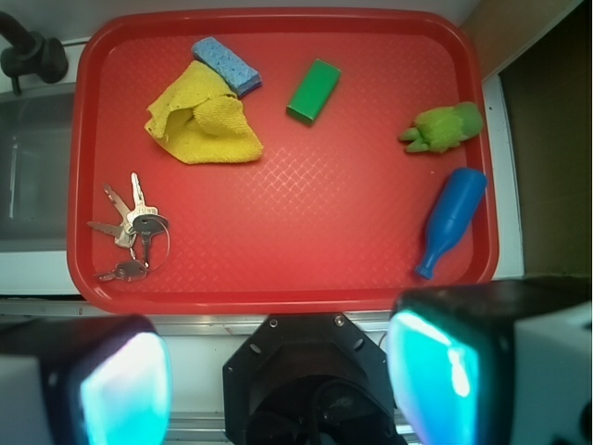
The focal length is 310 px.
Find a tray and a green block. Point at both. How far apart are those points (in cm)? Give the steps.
Tray: at (306, 223), depth ≈ 29.5 cm
Green block: at (313, 89), depth ≈ 29.3 cm
Difference across the image ≈ 13.1 cm
Depth difference = 29.5 - 29.3 = 0.2 cm
Distance = √(difference across the image² + depth difference²) = √(13.1² + 0.2²) = 13.1 cm
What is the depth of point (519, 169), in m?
0.31
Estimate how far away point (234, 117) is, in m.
0.27
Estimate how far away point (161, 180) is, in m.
0.29
